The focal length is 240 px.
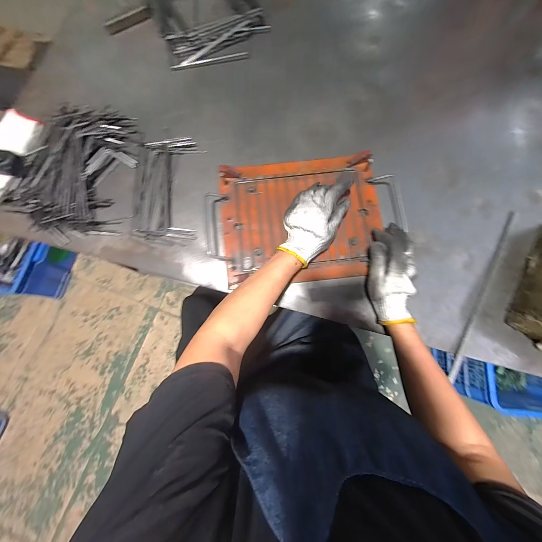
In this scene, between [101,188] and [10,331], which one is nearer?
[101,188]

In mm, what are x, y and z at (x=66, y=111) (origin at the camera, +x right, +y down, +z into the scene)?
(-415, -323, 491)

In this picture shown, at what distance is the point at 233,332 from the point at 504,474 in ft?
1.154

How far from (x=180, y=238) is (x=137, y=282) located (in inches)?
33.01

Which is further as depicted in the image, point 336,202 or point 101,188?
point 101,188

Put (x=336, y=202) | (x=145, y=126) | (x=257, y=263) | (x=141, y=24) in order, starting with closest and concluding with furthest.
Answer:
(x=336, y=202) < (x=257, y=263) < (x=145, y=126) < (x=141, y=24)

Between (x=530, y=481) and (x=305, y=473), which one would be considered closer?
(x=305, y=473)

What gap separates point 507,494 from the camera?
24.9cm

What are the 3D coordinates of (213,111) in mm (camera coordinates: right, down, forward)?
(-127, -353, 536)

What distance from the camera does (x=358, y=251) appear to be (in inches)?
18.18

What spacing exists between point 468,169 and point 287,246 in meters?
0.414

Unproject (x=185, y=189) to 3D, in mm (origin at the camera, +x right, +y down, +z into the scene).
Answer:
(-174, -167, 492)

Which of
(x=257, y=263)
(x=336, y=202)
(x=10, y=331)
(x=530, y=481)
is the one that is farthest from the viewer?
(x=10, y=331)

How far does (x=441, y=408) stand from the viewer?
13.26 inches

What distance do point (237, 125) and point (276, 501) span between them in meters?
0.596

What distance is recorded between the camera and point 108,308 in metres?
1.155

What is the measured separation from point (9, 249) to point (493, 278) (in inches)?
71.54

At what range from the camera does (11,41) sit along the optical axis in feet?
4.299

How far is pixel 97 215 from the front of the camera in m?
0.483

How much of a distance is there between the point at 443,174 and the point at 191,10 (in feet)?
2.386

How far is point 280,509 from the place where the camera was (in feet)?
0.508

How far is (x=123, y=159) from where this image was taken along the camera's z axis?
1.650ft

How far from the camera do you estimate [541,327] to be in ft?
1.234
